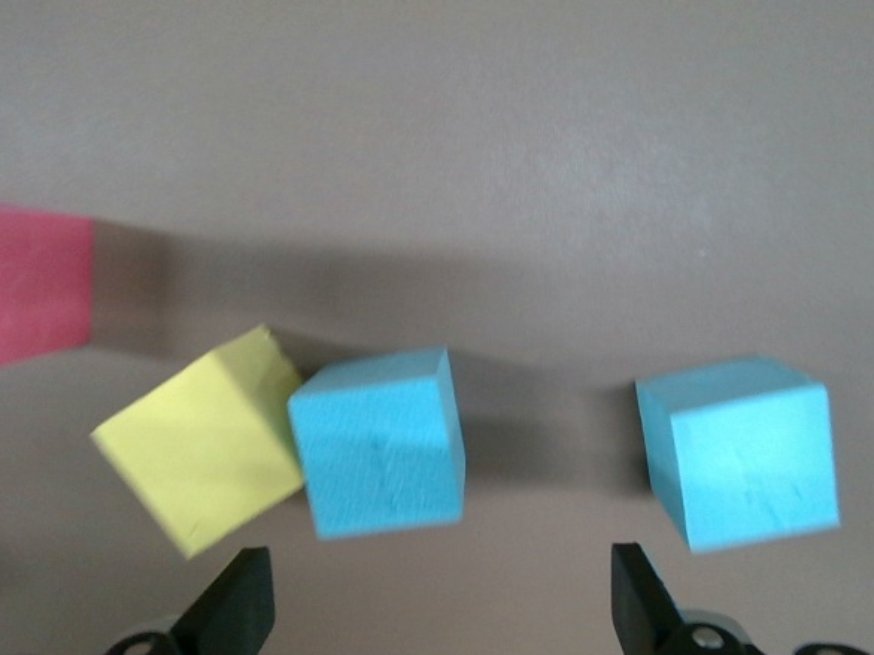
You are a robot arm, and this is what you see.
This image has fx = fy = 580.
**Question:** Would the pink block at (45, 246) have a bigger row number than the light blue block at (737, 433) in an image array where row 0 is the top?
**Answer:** No

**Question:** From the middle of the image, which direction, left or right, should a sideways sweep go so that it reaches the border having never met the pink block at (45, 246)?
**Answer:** Right

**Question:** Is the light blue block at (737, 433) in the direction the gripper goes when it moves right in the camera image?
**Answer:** Yes

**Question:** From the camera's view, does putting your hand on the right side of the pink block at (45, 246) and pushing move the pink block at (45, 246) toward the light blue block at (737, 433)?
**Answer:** No

